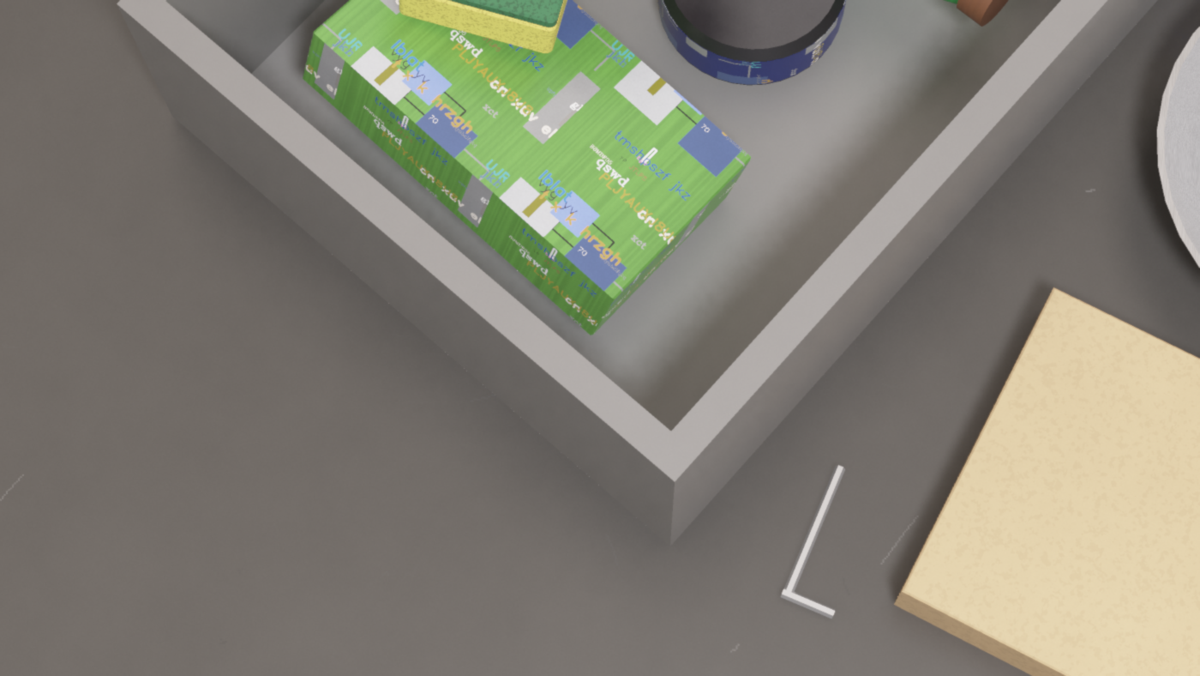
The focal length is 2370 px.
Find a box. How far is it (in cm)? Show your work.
Pixel: (534, 144)
Edges: (441, 202), (599, 24)
Size in pixels = √((599 - 441)² + (202 - 24)²) = 238 px
Physical size ≈ 10.3 cm
Distance = focal length · physical size / size in pixels = 2370 · 10.3 / 238 = 102.6 cm
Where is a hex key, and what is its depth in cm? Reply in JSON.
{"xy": [808, 547], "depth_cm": 101.0}
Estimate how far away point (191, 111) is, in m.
1.029
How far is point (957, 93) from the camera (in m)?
1.070
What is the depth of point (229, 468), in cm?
102.8
